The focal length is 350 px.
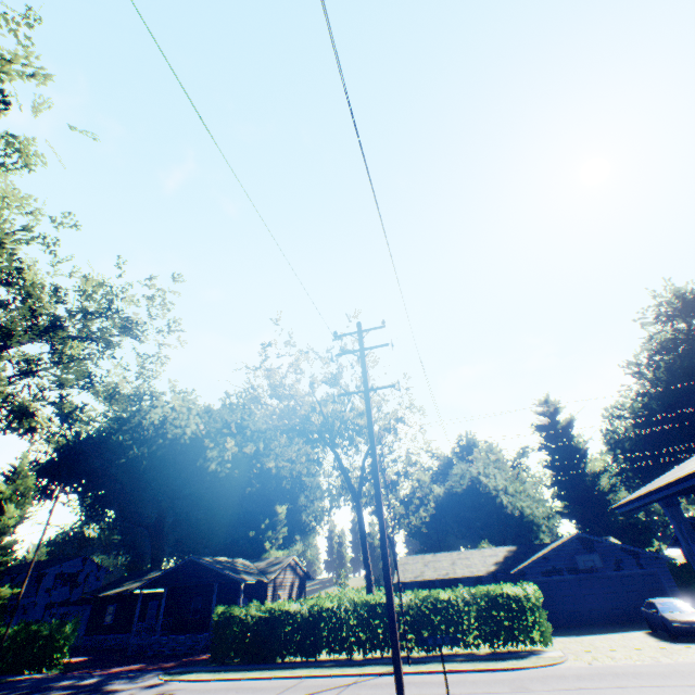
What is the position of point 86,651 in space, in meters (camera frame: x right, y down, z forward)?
(-25.41, 29.53, 33.81)

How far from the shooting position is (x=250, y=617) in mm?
22047

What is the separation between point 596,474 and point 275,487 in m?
47.5

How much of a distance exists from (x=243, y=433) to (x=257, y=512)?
13123 mm

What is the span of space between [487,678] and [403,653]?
315 inches

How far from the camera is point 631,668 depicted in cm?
1393

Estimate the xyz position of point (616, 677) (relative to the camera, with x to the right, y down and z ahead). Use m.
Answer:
(10.08, 12.36, 13.03)

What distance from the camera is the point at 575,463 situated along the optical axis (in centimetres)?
4612

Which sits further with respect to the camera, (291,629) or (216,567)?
(216,567)

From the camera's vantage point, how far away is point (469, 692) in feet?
41.9

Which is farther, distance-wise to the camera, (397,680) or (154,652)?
(154,652)

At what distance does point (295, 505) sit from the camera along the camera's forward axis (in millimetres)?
65875

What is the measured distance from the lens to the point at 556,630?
78.0 ft

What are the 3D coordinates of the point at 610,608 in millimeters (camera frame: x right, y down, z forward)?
(19016, 18860, 25094)

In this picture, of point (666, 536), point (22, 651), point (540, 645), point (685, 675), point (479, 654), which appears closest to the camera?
point (685, 675)

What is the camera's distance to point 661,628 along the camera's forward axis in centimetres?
1925

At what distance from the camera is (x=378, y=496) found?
10156 mm

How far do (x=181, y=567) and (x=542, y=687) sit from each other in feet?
99.1

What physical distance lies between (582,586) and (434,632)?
48.3ft

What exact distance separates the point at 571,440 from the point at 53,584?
244 ft

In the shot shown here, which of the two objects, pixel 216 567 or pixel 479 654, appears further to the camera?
pixel 216 567

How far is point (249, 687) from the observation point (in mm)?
15891

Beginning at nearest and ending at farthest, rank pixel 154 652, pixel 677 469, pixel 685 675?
1. pixel 677 469
2. pixel 685 675
3. pixel 154 652
